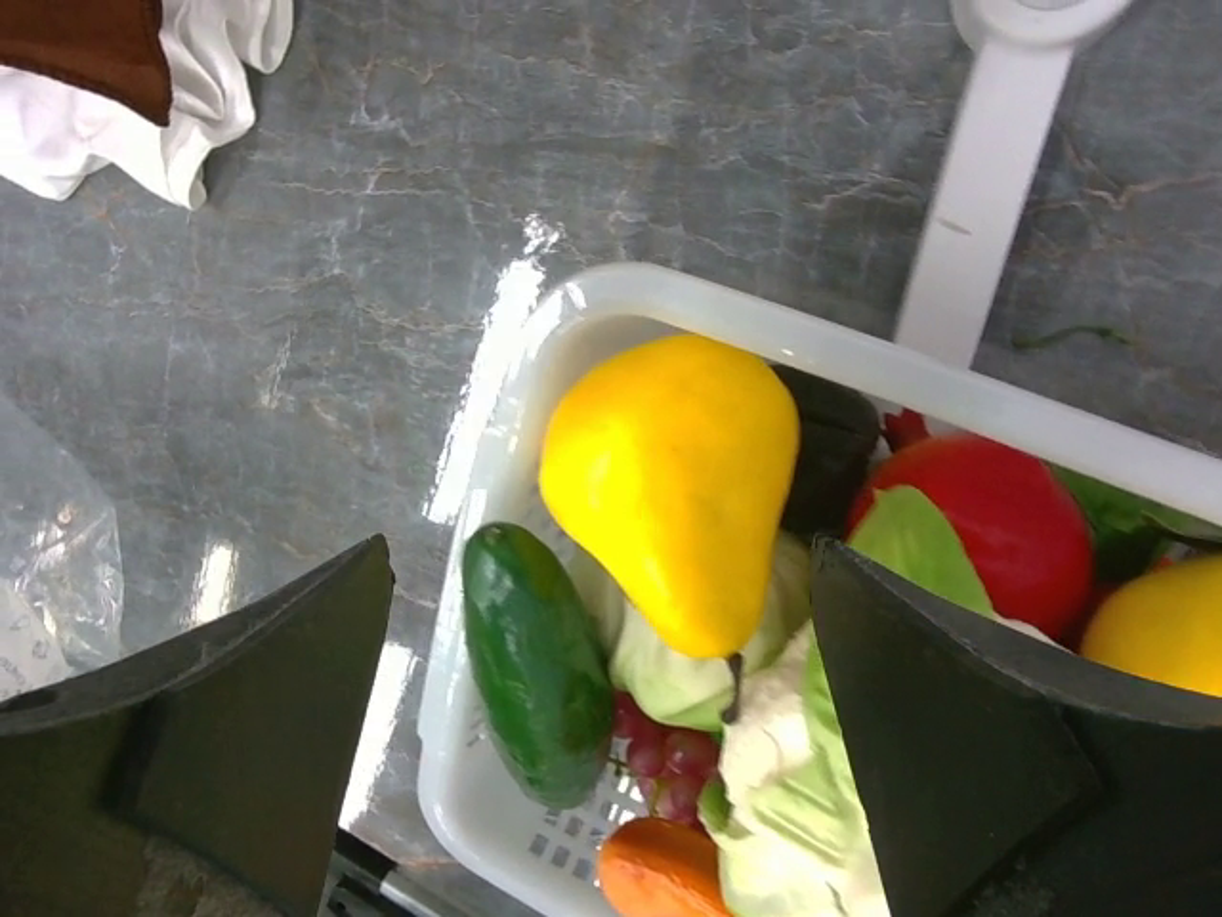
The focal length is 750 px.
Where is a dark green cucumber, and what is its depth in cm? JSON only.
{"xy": [531, 639], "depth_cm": 22.5}
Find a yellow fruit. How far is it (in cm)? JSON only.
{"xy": [673, 440], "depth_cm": 19.4}
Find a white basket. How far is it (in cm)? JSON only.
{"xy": [531, 851], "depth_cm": 31.4}
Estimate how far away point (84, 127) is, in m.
0.366
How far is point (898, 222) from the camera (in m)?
0.296
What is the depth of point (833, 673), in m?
0.134
